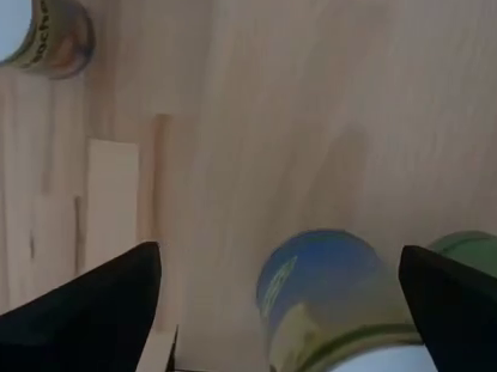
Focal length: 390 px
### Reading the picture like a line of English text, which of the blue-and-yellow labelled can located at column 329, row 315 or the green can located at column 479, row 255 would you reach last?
the green can

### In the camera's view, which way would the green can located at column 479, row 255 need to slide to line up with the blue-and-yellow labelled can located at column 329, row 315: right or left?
left

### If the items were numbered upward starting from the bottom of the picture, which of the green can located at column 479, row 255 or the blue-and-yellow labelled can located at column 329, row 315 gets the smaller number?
the blue-and-yellow labelled can

